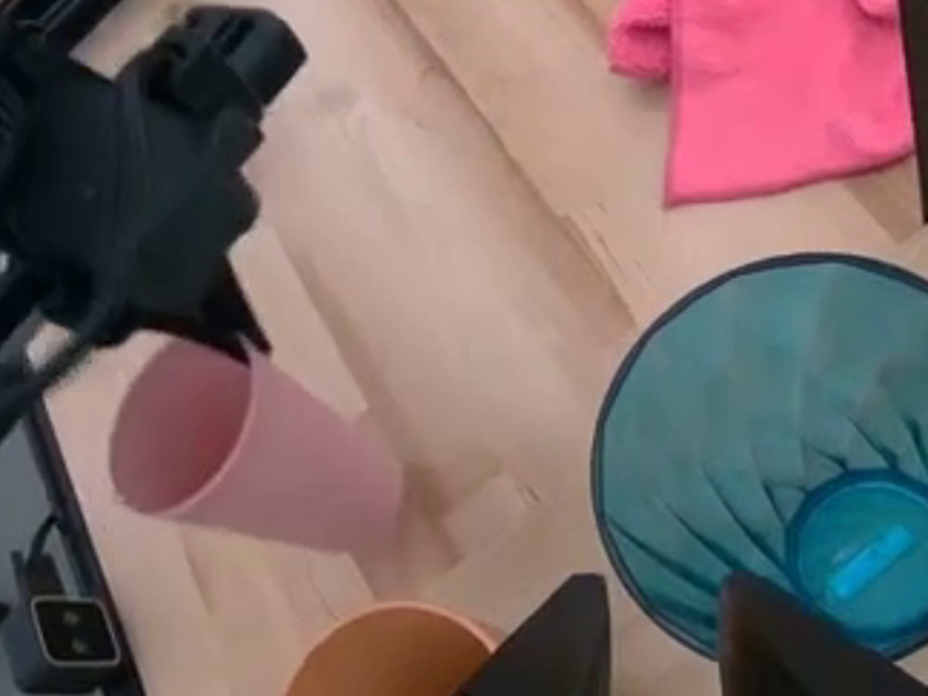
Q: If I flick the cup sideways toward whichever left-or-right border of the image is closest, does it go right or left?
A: Left.
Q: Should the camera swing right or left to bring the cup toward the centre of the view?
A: Left.
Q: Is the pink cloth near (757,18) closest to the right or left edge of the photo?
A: Right.
